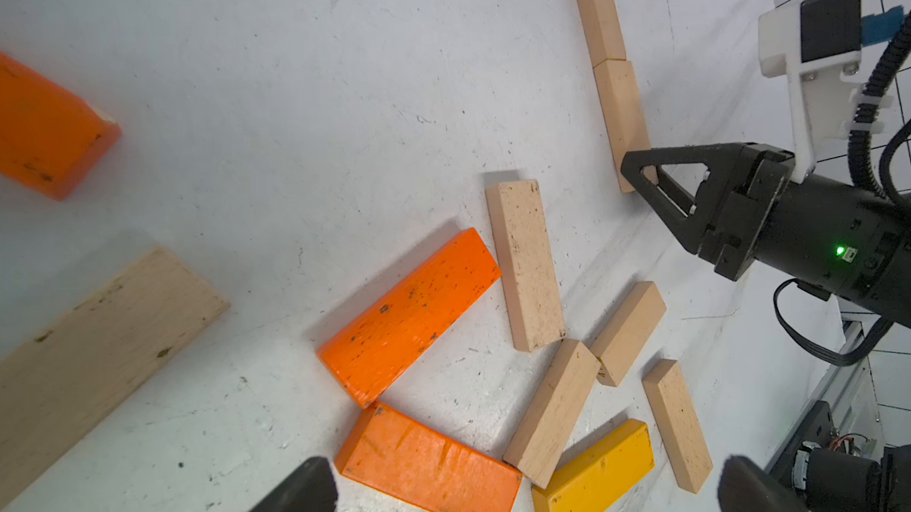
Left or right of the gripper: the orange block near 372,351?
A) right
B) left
B) left
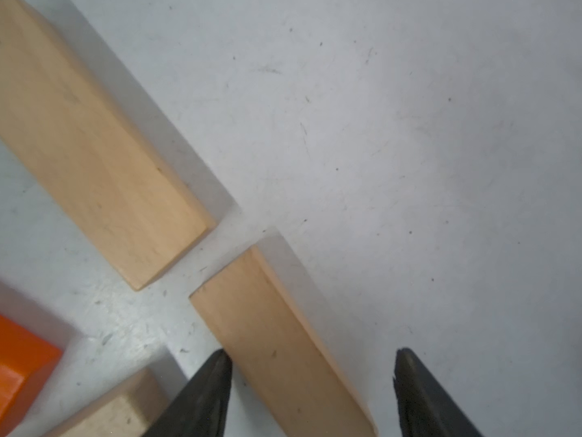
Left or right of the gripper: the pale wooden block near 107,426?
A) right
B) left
B) left
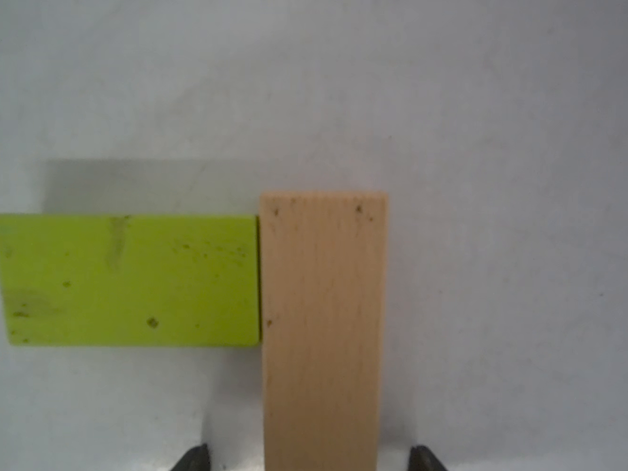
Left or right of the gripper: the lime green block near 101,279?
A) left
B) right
A) left
